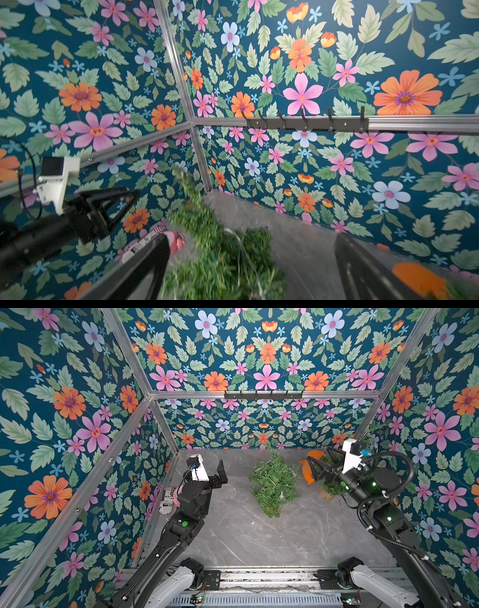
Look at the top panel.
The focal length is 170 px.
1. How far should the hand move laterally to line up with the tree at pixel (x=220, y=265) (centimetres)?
3.6 centimetres to the left
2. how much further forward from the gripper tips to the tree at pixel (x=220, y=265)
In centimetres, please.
6.4 centimetres
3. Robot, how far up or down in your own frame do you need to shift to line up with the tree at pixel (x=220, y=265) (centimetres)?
13.3 centimetres down
